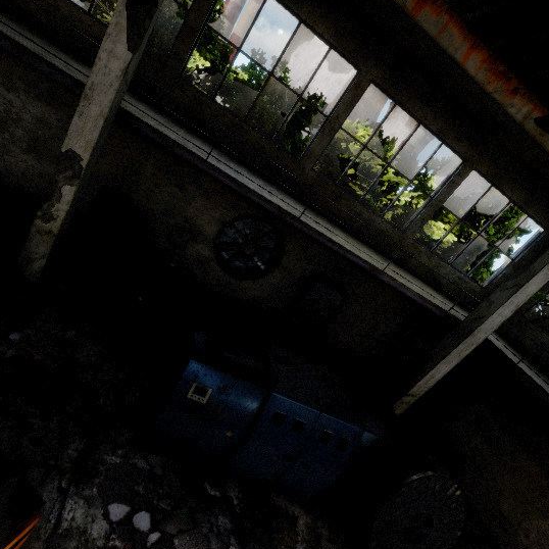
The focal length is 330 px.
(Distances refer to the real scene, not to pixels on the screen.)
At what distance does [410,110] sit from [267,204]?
504 cm

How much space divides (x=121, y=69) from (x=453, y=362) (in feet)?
33.1

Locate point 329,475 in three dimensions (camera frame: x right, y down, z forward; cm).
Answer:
(98, 370, 622)

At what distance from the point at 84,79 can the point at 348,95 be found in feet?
20.1

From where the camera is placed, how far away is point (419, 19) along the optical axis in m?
5.33

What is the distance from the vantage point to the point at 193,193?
29.6ft

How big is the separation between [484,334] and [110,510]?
8.95m

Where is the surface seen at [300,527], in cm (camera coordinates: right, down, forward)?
(44, 452, 602)

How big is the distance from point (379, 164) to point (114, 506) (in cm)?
1575

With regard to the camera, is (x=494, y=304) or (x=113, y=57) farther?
(x=494, y=304)

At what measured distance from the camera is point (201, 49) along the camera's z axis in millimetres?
14446

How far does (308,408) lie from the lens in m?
5.82

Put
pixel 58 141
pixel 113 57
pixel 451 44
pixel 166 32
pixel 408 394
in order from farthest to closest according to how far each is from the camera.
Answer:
pixel 166 32 > pixel 408 394 > pixel 58 141 > pixel 451 44 > pixel 113 57

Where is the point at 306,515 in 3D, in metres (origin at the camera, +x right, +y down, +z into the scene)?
(0.58, 4.51, 6.28)

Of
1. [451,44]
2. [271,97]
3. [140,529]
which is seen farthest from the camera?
[271,97]

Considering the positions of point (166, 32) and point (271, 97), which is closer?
point (166, 32)

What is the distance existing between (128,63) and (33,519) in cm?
602

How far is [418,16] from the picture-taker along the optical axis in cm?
531

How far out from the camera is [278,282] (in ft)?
35.3

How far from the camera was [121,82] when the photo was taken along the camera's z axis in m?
5.10

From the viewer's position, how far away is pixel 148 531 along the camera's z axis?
439cm

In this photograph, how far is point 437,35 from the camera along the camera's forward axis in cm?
547
